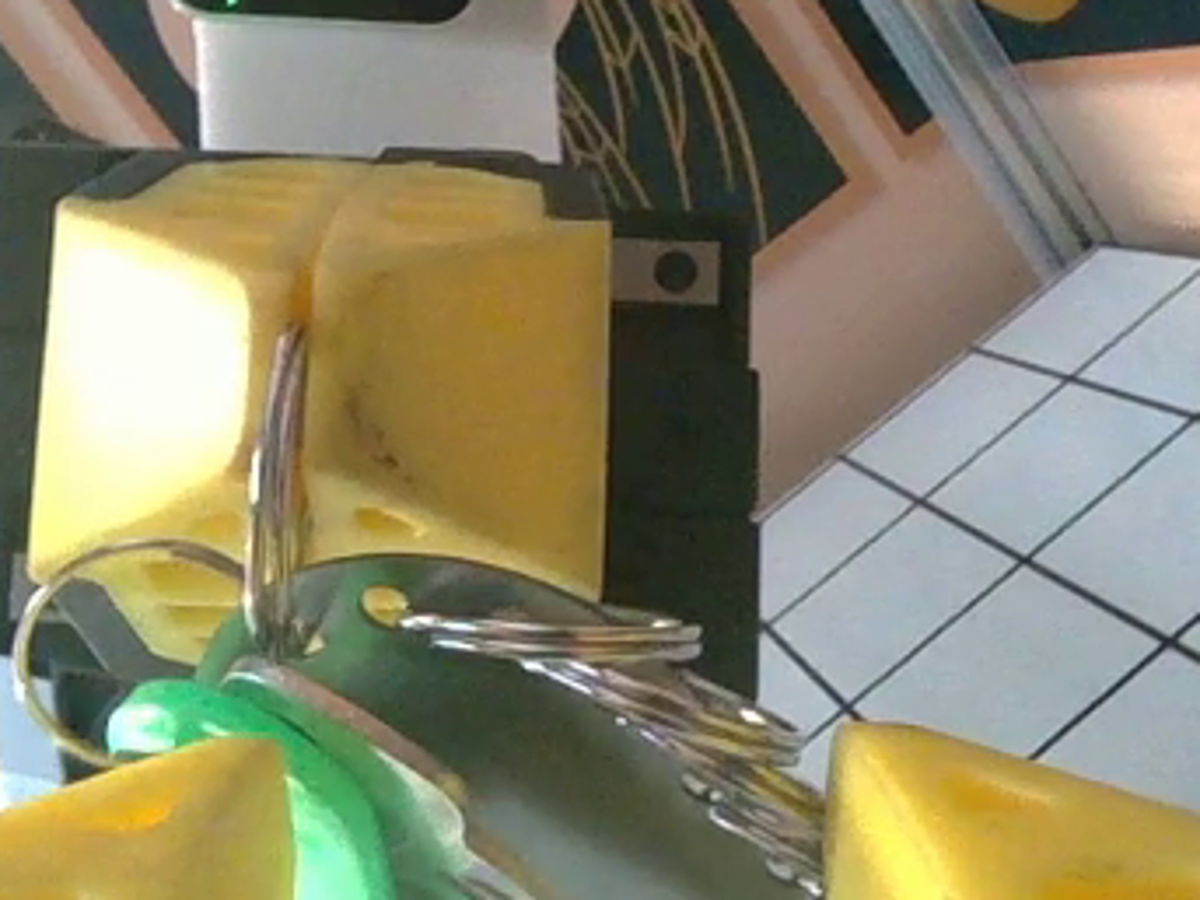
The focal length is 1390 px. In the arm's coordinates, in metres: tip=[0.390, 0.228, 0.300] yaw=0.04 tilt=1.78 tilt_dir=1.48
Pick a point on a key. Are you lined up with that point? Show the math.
Key: at (327, 880)
Where the gripper would land if lowered vertically: below the image
Error right in the image ≈ -0.024 m
Error up in the image ≈ 0.012 m
Image right, in the arm's axes = (cos(yaw), sin(yaw)) = (cos(0.04), sin(0.04)) = (0.999, 0.040)
Image up, in the arm's axes = (-sin(yaw), cos(yaw)) = (-0.040, 0.999)
Move = error right · image right + error up · image up = -0.024 · (0.999, 0.040) + 0.012 · (-0.040, 0.999) = (-0.024, 0.011) m
New position = tip + move = (0.390, 0.228) + (-0.024, 0.011) = (0.366, 0.239) m
Length of the move = √((-0.024)² + 0.011²) = 0.026 m
Lined up (within 0.02 m)? 0.026 ≥ 0.02, so no
